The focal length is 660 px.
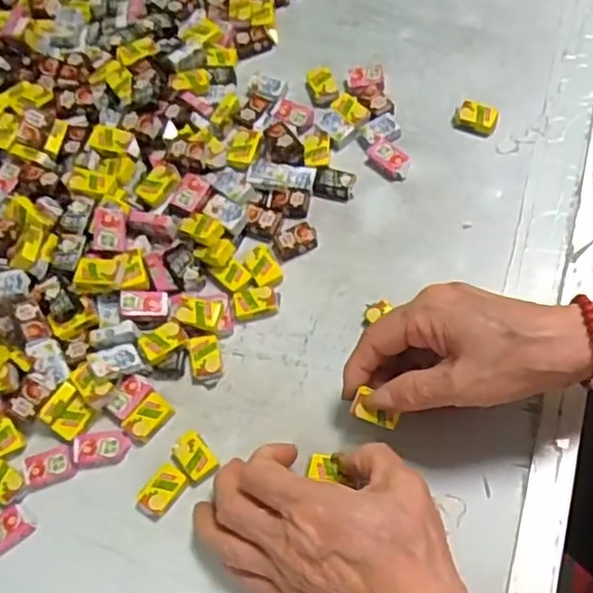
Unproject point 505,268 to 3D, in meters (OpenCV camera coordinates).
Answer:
(0.132, -0.017, 0.410)

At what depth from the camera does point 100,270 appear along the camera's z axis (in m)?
0.418

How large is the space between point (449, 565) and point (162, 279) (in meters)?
0.248

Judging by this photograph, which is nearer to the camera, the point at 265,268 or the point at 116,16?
the point at 265,268

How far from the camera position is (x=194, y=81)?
50.5 cm

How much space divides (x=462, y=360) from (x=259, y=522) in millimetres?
126

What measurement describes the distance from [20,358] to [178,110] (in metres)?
0.191

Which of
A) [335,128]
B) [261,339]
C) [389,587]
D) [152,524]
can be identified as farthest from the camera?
[335,128]

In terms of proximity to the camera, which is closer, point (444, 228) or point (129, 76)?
point (444, 228)

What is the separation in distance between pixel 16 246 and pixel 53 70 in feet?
0.467

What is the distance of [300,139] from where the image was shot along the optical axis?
0.480 metres

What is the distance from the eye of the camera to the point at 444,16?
0.522 m

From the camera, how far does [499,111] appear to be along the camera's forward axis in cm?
46.5

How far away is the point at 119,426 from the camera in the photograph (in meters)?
0.402

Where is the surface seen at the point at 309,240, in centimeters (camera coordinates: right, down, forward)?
(1.1, -3.4, 43.6)

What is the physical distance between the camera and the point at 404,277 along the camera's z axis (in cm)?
41.5

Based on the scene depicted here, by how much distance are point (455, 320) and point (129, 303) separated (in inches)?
8.01

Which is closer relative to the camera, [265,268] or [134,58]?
[265,268]

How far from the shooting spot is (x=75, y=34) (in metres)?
0.523

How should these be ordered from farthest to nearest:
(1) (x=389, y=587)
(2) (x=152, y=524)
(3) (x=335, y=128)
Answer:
1. (3) (x=335, y=128)
2. (2) (x=152, y=524)
3. (1) (x=389, y=587)

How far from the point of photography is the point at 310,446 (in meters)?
0.373

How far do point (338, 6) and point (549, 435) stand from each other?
14.30 inches

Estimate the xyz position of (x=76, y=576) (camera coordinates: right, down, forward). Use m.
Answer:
(-0.118, 0.154, 0.368)
